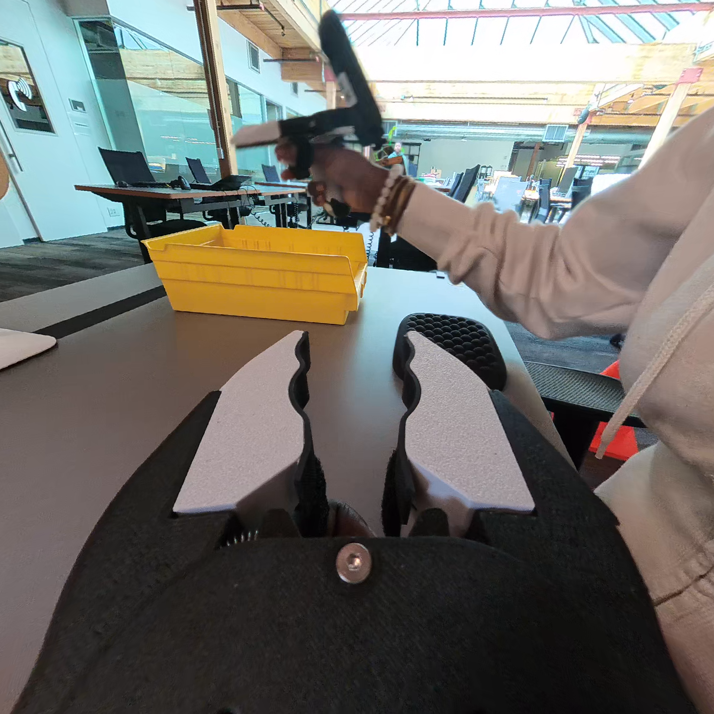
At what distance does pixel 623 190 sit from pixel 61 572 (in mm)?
491

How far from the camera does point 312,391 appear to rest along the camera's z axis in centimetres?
30.5

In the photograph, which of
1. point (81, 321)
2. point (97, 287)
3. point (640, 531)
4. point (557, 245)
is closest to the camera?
point (640, 531)

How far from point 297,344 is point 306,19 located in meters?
6.977

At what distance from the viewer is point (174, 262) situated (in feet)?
1.350

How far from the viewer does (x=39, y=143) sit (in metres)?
3.659

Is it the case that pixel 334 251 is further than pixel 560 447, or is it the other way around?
pixel 334 251

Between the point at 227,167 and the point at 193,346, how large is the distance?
4.867 meters

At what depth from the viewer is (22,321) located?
403 millimetres

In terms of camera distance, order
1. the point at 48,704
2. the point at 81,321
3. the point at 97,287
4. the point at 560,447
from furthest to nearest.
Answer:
1. the point at 97,287
2. the point at 81,321
3. the point at 560,447
4. the point at 48,704

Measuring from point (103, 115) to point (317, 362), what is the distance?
6.299 m

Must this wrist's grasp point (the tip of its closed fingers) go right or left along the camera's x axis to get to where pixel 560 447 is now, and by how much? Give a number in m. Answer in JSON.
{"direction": "right", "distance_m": 0.172}

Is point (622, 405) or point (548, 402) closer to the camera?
point (622, 405)

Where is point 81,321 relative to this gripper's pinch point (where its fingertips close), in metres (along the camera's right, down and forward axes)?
(-0.381, -0.040, 0.273)

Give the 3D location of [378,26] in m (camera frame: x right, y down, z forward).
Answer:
(0.351, -5.506, 4.997)

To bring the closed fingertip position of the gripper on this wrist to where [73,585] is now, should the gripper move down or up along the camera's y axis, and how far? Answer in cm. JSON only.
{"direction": "down", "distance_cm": 4.8}

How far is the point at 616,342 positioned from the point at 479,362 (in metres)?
2.377

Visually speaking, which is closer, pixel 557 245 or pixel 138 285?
pixel 557 245

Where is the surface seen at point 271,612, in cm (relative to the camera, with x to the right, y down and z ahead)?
(-1.3, 3.7, 4.4)

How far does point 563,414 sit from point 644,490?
0.229 metres

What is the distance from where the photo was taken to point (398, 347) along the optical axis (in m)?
0.361

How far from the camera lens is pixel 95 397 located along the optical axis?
280mm

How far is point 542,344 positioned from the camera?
199.5 cm

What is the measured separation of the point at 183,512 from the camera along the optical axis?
61 millimetres

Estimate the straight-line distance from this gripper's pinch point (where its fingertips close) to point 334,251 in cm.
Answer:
47.4

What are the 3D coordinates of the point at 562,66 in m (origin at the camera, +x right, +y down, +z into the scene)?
(3.171, -4.485, 4.623)

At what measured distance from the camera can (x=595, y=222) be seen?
29.2 cm
